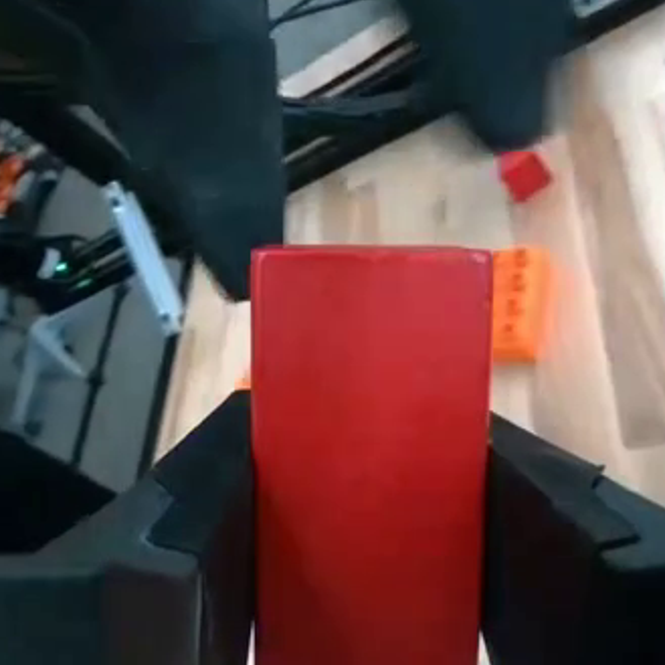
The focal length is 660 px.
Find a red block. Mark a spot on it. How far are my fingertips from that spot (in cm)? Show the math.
Where the fingertips would meet: at (356, 421), depth ≈ 10.9 cm
Red block: at (370, 316), depth ≈ 8.1 cm
Forward = object depth − fingertip depth = 8.1 − 10.9 = -2.8 cm
Right of the fingertips ≈ -0.1 cm
Down from the fingertips ≈ -1.8 cm
Straight-line distance = √(forward² + right² + down²) = √((-2.8)² + (-0.1)² + (-1.8)²) = 3.3 cm
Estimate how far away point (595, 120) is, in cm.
41.9
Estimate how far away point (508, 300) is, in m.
0.374
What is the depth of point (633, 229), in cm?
36.3
